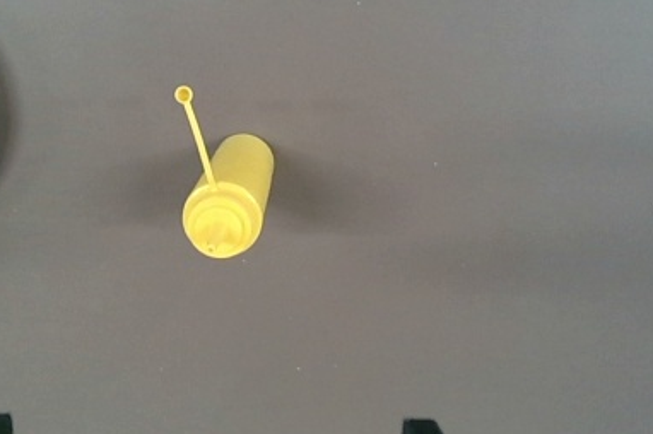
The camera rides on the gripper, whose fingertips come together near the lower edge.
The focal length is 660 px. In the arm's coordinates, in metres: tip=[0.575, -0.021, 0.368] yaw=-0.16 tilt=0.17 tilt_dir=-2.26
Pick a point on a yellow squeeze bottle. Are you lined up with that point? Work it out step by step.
Yellow squeeze bottle: at (228, 199)
Spot straight below the gripper: (278, 146)
Offset right in the image ≈ -0.023 m
Offset up in the image ≈ -0.003 m
Image right, in the arm's axes = (cos(yaw), sin(yaw)) = (cos(-0.16), sin(-0.16)) = (0.987, -0.159)
Image up, in the arm's axes = (-sin(yaw), cos(yaw)) = (0.159, 0.987)
Move = offset right × image right + offset up × image up = -0.023 × (0.987, -0.159) + (-0.003) × (0.159, 0.987) = (-0.023, 0.001) m
Goal = tip + move = (0.575, -0.021) + (-0.023, 0.001) = (0.552, -0.020) m
Distance to move = √((-0.023)² + 0.001²) = 0.023 m
Lined up (within 0.02 m)? 0.023 ≥ 0.02, so no
